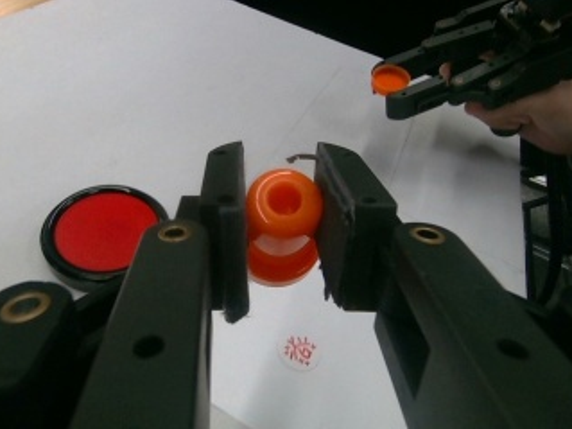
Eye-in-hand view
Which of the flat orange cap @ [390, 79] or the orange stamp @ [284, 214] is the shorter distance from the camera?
The orange stamp sits closer.
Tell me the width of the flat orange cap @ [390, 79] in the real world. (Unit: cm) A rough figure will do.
Maybe 3 cm.
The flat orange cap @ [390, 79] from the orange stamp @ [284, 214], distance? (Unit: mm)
Straight line: 228 mm.
